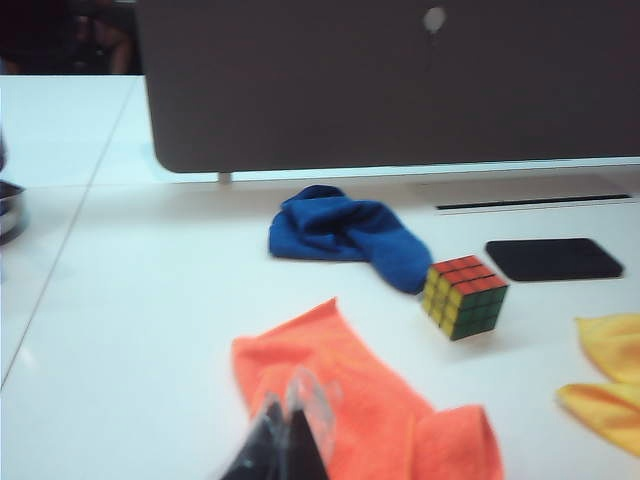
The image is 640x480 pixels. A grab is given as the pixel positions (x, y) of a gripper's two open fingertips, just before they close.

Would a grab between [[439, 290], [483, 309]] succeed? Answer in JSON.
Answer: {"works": false, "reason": "too_narrow"}

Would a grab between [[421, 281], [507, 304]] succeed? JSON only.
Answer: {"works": true}

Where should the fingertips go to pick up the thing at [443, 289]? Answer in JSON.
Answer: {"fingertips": [[424, 280], [504, 315]]}

